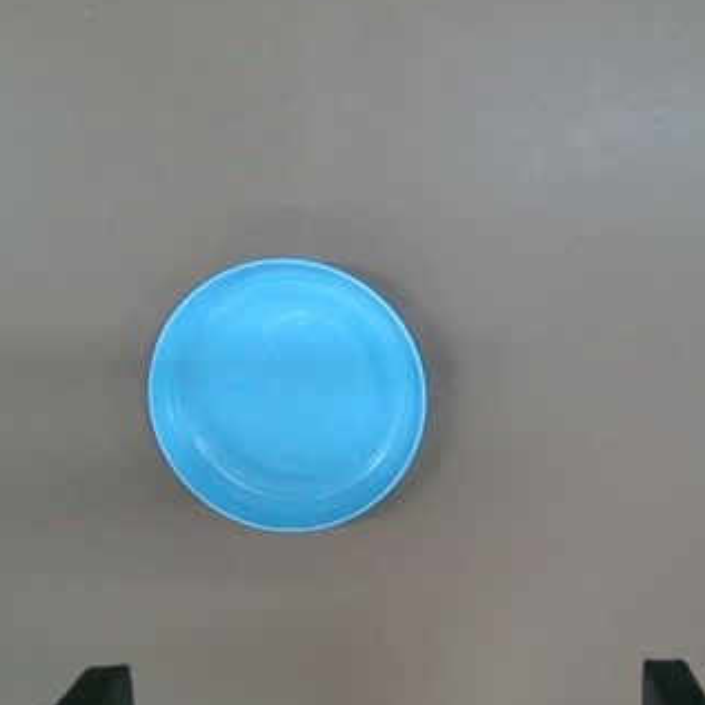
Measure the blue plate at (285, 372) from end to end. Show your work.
Actual size ≈ 19.7 cm
Edge pixels: (150, 394), (425, 394)
Size in pixels = 425 − 150 = 275 px
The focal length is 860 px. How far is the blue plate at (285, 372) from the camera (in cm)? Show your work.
Distance from the camera = focal length × actual size ÷ size in pixels = 860 × 19.7 ÷ 275 = 61.6 cm
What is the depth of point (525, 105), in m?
0.597
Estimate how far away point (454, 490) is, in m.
0.643
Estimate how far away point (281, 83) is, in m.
0.599
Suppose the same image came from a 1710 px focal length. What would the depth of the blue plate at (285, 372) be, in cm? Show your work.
Distance from the camera = focal length × actual size ÷ size in pixels = 1710 × 19.7 ÷ 275 = 122.5 cm
